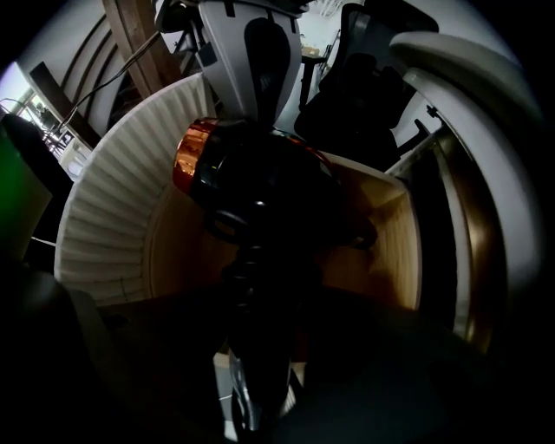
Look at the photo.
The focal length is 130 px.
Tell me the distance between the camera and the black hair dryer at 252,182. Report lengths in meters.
0.092m
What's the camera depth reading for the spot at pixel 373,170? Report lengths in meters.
0.132m
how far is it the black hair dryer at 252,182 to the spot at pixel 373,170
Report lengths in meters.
0.146m
